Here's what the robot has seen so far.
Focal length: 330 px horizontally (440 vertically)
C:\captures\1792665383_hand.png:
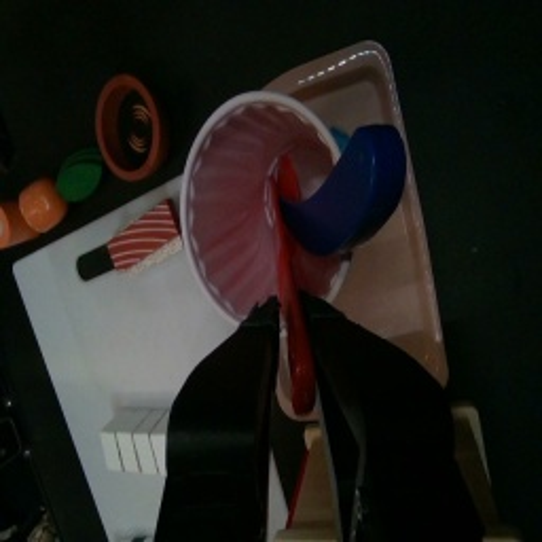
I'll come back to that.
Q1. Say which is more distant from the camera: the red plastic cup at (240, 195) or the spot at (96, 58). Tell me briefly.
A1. That would be the spot at (96, 58).

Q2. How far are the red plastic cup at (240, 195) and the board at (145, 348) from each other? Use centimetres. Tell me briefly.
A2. Around 20.2 centimetres, point to point.

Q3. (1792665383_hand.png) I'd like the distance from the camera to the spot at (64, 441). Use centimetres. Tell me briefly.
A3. Roughly 43.9 centimetres from the viewpoint.

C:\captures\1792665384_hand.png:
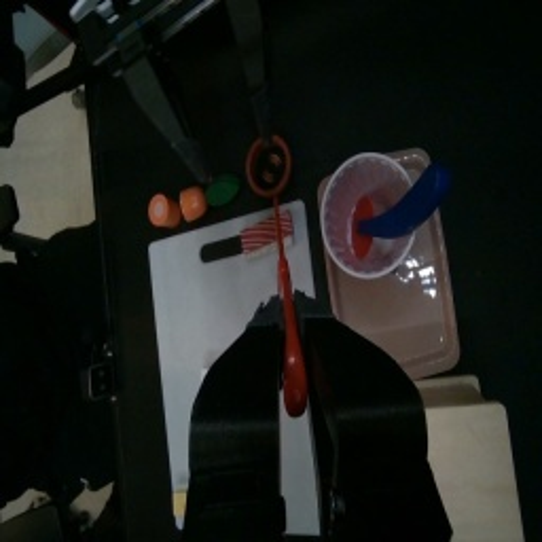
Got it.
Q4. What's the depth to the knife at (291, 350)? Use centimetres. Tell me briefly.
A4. The knife at (291, 350) sits about 10.7 centimetres away.

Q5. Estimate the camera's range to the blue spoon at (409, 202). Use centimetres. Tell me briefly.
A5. Looks like 32.1 centimetres.

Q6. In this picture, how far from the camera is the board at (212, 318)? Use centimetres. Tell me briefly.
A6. 53.2 centimetres or so.

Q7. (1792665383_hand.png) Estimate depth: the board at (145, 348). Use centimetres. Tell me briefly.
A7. Looks like 36.8 centimetres.

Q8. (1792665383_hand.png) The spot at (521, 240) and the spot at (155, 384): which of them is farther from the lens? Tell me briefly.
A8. The spot at (155, 384) is further away.

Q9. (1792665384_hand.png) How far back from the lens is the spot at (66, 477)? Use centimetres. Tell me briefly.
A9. It's roughly 75.3 centimetres from the lens.

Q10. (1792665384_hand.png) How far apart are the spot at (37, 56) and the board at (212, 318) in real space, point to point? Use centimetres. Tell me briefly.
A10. Roughly 90.8 centimetres.

